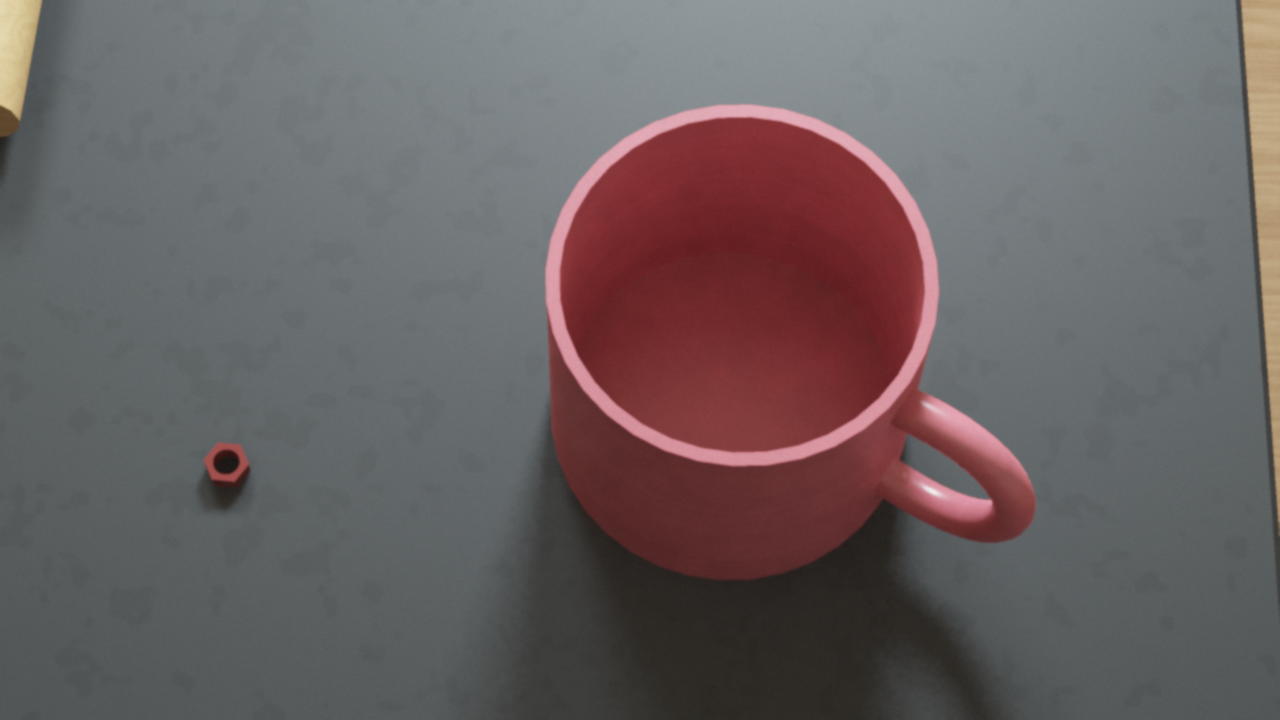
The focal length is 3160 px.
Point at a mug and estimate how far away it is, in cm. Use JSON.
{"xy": [753, 347], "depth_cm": 78.5}
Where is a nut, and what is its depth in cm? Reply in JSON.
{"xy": [222, 453], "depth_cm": 77.5}
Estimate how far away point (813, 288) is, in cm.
79.2
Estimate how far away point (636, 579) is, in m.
0.77
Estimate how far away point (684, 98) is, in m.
0.82
